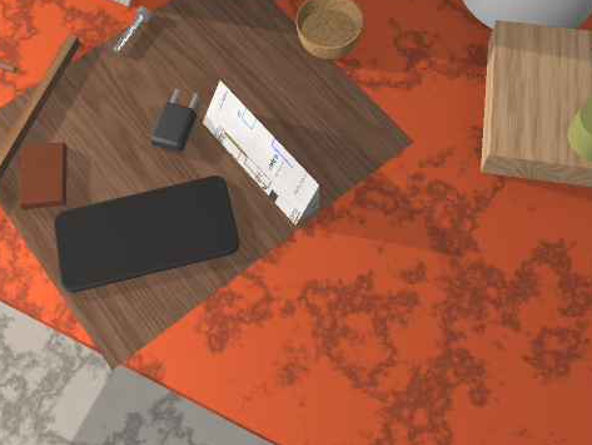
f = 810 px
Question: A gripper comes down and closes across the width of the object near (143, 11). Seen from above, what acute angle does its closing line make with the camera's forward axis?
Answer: Approximately 61°.

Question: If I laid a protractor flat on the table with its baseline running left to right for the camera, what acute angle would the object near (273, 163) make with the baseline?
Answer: Approximately 50°.

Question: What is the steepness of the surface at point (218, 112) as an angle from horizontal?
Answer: Approximately 60°.

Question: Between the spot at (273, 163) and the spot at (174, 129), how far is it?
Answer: Approximately 10.0 cm.

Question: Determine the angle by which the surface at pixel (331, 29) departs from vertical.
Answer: Approximately 90°.

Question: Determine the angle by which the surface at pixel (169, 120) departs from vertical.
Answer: Approximately 90°.

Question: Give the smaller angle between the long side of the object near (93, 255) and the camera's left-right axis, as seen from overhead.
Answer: Approximately 14°.

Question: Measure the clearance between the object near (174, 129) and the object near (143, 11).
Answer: Approximately 7.3 cm.

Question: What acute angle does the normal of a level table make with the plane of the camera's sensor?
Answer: Approximately 68°.

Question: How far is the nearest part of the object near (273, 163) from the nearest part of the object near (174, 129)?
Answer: Approximately 0.7 cm.

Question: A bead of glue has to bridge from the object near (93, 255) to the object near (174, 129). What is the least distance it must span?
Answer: Approximately 3.2 cm.

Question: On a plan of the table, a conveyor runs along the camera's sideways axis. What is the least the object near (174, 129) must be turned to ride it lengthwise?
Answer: Approximately 74°.

